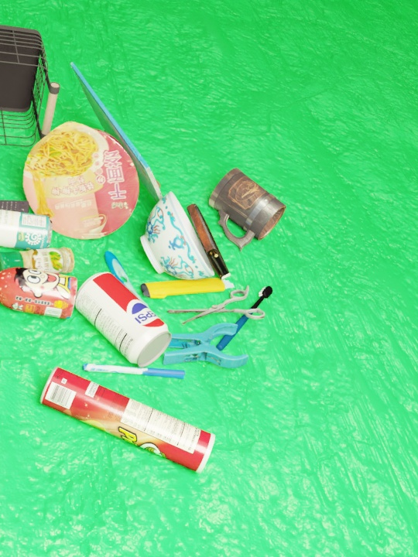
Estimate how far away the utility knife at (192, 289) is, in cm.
109.1
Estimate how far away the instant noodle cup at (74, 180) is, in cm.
110.3
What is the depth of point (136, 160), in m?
1.271
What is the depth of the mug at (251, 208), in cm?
121.6
